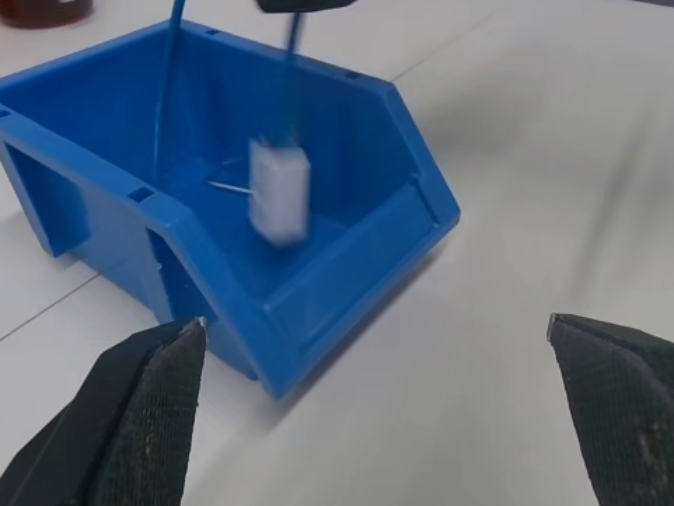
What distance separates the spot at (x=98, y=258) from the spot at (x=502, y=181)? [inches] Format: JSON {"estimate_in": 9.5}
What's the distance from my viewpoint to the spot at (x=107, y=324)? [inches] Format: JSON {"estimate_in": 10.4}
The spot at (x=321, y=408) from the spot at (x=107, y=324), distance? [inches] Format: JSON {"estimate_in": 4.5}
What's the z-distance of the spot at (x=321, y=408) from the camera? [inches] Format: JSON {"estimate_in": 8.9}
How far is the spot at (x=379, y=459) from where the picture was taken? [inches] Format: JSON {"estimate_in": 8.2}
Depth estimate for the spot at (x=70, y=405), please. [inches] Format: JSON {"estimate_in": 2.7}
